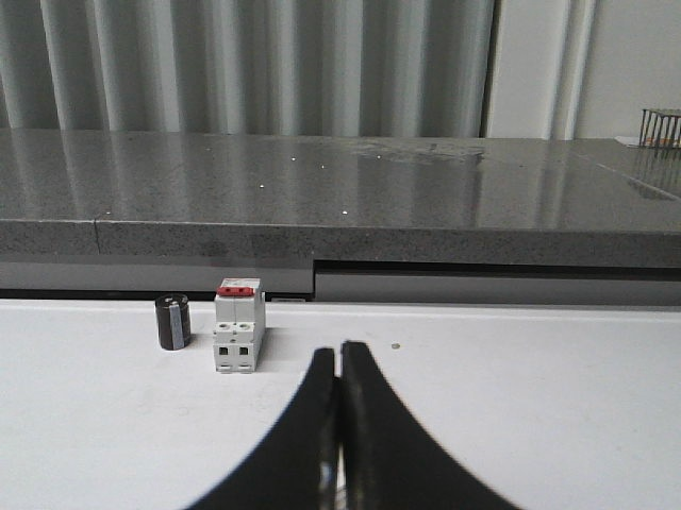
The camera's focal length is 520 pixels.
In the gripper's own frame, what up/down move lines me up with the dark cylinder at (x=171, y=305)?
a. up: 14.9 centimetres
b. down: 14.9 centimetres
b.
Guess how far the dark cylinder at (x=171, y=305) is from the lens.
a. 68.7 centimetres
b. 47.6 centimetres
b.
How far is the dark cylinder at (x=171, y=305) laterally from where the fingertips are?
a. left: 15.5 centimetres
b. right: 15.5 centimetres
a.
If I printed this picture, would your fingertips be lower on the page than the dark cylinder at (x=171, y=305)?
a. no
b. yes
b.
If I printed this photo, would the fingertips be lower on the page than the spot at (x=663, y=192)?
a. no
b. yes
b.
